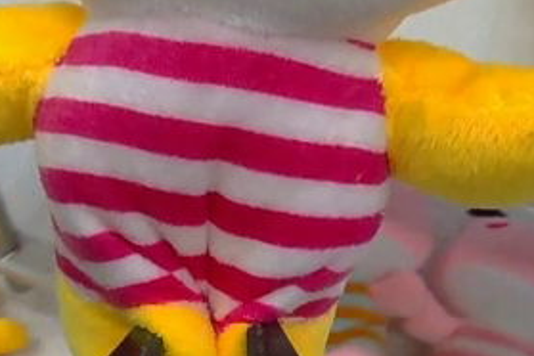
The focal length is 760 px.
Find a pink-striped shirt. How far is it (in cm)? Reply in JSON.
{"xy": [213, 157], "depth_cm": 12.4}
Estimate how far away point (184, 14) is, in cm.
12.2
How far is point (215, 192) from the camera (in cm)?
12.6
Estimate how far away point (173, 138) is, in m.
0.122
